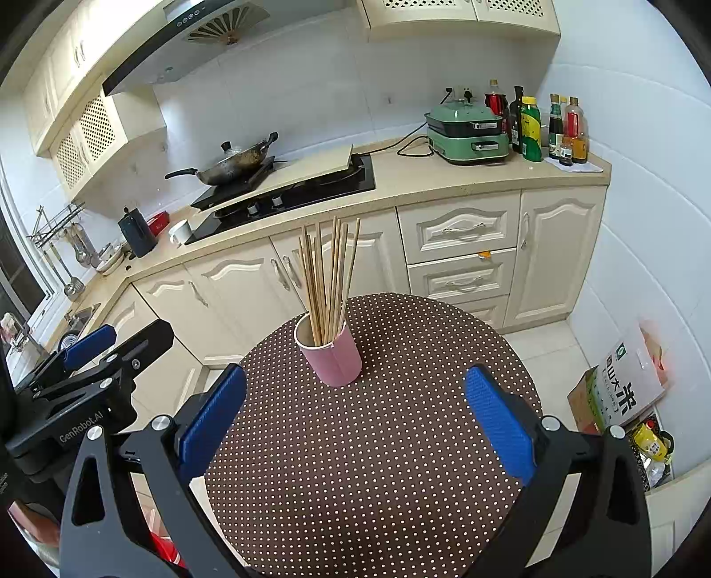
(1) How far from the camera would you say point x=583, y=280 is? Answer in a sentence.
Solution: Point x=583, y=280 sits 89.1 cm from the camera.
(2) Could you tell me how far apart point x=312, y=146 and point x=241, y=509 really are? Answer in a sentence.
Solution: Point x=241, y=509 lies at a distance from point x=312, y=146 of about 130.6 cm.
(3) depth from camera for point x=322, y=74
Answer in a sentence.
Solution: The distance from the camera to point x=322, y=74 is 90.2 cm.
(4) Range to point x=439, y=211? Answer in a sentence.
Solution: The camera sees point x=439, y=211 at a depth of 74.9 cm.
